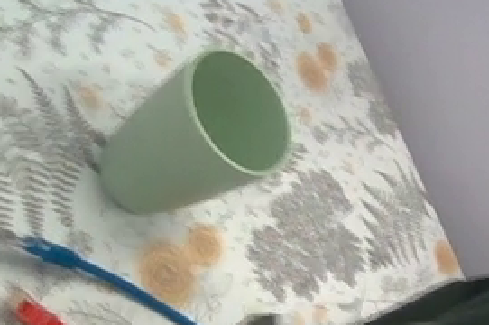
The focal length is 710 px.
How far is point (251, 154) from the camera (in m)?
0.43
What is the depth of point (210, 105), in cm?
43.2
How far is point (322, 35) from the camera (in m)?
0.69
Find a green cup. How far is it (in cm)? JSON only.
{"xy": [192, 136], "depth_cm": 36.9}
